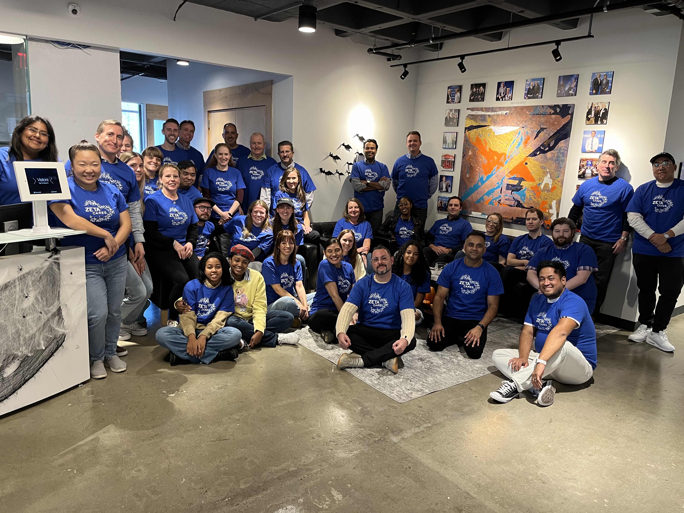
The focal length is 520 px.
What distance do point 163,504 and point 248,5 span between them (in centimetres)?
479

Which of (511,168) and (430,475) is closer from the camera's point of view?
(430,475)

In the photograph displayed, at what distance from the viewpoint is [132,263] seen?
417 centimetres

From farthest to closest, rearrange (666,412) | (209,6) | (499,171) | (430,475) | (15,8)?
(499,171), (209,6), (15,8), (666,412), (430,475)

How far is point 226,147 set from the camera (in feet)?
18.7

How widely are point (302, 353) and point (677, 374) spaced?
120 inches

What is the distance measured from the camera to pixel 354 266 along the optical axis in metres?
5.20

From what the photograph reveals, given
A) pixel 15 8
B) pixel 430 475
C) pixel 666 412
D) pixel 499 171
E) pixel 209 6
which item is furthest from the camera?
pixel 499 171

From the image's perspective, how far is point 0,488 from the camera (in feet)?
8.03

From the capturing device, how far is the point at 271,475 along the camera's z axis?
2635 millimetres

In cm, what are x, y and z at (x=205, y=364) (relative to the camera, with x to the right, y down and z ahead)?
(-104, 82, 396)

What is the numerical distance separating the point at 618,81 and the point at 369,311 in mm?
3670

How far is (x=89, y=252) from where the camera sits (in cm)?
349

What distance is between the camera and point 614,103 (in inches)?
213

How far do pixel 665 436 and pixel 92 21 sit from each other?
5639 mm

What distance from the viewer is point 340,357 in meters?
4.07

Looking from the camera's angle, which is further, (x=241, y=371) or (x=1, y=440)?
(x=241, y=371)

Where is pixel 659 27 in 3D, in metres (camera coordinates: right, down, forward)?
(3.06, -2.20, 5.01)

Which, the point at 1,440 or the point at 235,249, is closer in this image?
the point at 1,440

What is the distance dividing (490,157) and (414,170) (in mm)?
990

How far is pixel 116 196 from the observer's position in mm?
3590

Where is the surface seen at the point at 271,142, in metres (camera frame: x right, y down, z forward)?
(-0.93, -1.49, 6.81)

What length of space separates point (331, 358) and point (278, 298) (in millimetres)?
920
